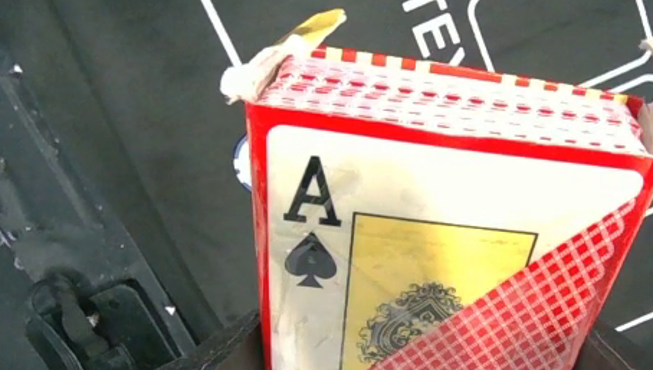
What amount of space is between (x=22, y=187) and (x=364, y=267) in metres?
0.315

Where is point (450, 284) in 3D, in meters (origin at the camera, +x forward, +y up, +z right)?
(0.108, -0.018, 0.022)

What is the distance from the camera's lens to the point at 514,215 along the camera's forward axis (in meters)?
0.098

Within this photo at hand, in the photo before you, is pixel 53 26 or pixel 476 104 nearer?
pixel 476 104

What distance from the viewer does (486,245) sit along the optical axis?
102mm

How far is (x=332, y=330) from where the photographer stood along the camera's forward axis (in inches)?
4.64

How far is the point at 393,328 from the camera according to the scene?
116 millimetres

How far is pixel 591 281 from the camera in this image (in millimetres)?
104

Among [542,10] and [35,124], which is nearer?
[542,10]

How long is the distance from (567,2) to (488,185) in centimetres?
28.2

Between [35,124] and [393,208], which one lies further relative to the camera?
[35,124]

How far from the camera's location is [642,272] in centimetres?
36.7

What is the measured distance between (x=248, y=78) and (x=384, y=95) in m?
0.021

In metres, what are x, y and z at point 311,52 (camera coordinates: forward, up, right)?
(0.106, 0.022, -0.002)

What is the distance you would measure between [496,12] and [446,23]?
0.028m

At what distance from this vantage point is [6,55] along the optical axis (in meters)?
0.357

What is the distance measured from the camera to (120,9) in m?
0.348

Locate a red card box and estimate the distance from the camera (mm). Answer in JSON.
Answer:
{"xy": [450, 275], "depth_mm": 107}
